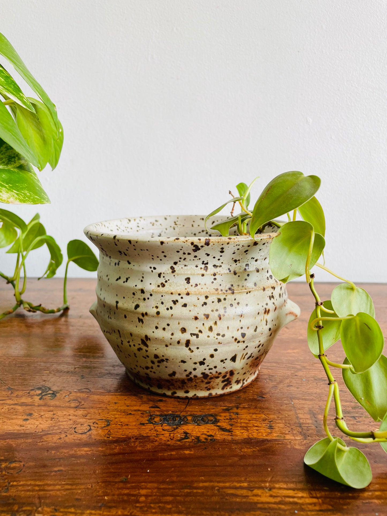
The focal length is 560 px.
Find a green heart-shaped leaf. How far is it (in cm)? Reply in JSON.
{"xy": [40, 133], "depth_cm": 44.5}
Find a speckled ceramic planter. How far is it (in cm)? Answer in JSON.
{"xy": [187, 303], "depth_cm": 42.7}
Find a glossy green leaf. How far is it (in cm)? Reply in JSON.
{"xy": [282, 197], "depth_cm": 37.4}
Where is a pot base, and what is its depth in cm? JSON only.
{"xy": [191, 392], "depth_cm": 46.1}
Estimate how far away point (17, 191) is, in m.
0.369
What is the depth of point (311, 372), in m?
0.517
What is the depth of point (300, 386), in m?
0.490
